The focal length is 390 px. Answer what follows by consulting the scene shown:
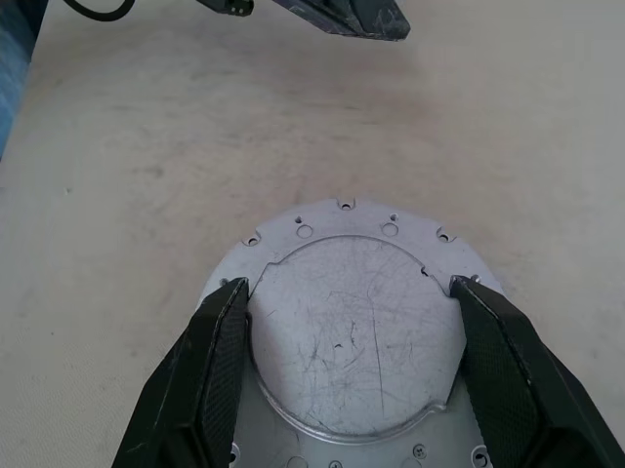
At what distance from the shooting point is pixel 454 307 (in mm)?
100

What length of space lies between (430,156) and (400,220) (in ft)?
0.25

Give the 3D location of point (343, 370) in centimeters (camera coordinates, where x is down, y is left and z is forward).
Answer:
(3.3, -0.8, 9.2)

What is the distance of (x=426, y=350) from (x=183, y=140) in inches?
5.92

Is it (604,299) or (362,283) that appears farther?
(604,299)

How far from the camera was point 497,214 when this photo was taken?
0.16 meters

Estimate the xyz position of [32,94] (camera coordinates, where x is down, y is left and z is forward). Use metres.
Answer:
(-0.077, 0.156, 0.217)

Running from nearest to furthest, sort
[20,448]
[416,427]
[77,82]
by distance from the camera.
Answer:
[416,427] → [20,448] → [77,82]

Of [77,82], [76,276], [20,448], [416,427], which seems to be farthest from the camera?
[77,82]

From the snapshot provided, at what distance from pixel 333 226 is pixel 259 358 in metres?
0.04

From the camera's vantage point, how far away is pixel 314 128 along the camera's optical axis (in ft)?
0.63

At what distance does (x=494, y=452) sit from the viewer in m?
0.07

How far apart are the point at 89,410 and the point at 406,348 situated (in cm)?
10.5

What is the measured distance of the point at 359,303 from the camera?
0.330 ft

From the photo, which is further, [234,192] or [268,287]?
[234,192]

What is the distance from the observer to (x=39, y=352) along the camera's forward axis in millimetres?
136

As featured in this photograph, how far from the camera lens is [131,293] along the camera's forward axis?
0.15 meters

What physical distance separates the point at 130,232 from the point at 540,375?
0.15 m

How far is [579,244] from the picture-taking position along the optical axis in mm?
153

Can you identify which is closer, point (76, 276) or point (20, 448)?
point (20, 448)

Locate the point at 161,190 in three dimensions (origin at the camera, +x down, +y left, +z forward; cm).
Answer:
(-1.8, 6.6, 17.5)

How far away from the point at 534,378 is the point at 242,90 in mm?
189

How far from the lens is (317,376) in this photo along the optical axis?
0.300ft
